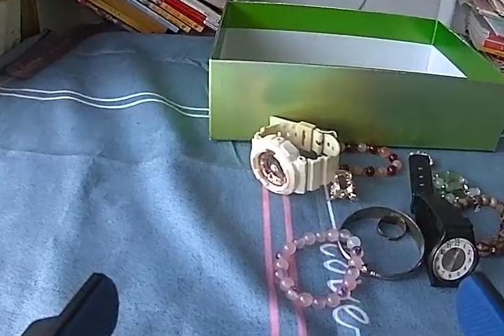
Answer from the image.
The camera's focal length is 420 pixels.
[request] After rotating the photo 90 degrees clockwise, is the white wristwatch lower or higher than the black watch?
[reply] higher
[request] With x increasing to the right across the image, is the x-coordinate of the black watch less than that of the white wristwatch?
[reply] no
